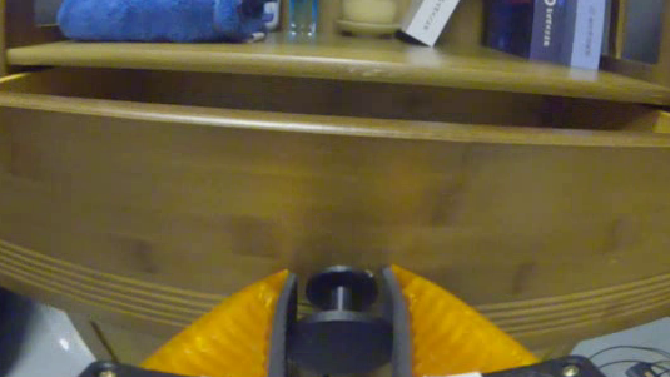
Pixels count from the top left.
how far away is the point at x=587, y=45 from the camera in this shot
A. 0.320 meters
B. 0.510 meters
A.
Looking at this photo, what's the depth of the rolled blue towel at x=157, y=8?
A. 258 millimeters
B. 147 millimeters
A.
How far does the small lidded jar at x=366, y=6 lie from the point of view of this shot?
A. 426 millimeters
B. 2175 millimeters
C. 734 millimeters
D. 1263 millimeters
A.
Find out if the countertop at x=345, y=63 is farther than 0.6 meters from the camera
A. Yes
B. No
B.
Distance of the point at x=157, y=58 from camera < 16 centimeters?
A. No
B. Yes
A.
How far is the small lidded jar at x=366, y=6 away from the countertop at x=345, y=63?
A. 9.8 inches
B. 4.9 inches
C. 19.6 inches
A.
